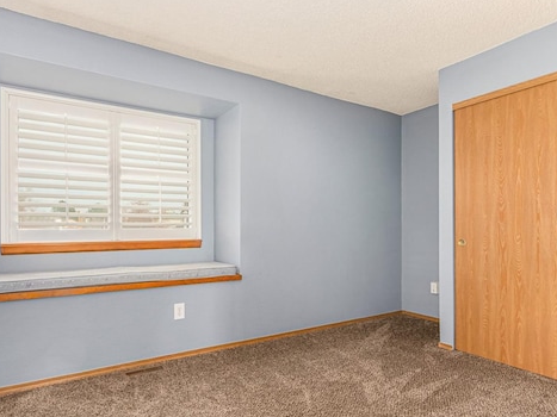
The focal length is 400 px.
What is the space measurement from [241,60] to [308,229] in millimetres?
1571

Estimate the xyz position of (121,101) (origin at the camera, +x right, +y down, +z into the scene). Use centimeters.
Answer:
(-124, -84, 321)

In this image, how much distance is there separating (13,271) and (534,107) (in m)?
3.67

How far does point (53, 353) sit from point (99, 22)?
6.87 feet

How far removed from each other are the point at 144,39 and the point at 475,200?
2624 millimetres

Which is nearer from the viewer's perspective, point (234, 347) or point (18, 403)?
point (18, 403)

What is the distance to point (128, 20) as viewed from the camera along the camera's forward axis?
2.51 metres

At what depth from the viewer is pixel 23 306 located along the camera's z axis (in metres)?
2.45

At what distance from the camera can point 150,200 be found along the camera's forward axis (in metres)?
3.35

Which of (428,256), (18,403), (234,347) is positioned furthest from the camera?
(428,256)

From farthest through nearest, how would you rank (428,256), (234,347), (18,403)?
(428,256), (234,347), (18,403)

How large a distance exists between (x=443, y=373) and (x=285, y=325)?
4.59 feet

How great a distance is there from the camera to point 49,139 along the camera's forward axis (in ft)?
9.61

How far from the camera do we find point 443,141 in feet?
10.4

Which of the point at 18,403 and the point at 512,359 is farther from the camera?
the point at 512,359

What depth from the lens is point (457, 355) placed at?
290 cm

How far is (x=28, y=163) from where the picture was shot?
9.38ft

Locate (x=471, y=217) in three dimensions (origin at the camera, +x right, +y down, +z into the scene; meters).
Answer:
(1.46, 0.07, 2.95)

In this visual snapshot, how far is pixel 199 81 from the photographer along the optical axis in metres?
3.10

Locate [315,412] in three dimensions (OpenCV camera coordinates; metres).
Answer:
(0.20, 1.08, 2.06)

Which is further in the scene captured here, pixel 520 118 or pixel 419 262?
pixel 419 262

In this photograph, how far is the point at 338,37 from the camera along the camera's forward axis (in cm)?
270

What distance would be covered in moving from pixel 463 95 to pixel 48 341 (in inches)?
132
